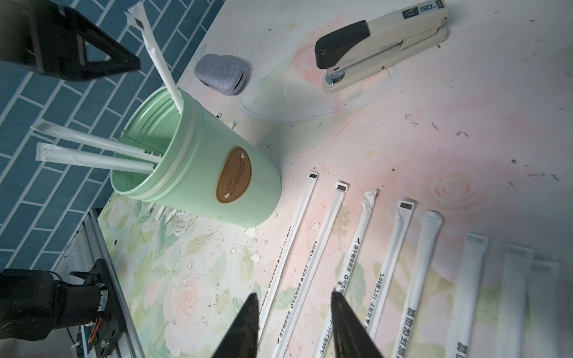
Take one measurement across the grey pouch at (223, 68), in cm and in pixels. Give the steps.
Actual span: about 6.8 cm
Edge pixels: (213, 88), (230, 57)
Span in the image = sqrt((230 - 213)^2 + (88 - 57)^2) = 35 px
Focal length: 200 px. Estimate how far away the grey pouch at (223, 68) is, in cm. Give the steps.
Depth = focal length * actual span / span in the image = 200 * 6.8 / 35 = 38.9 cm
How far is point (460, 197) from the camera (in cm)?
18.9
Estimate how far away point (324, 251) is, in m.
0.233
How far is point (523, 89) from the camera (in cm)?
19.2
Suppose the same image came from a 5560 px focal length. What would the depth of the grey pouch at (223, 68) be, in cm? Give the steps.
Depth = focal length * actual span / span in the image = 5560 * 6.8 / 35 = 1080.2 cm
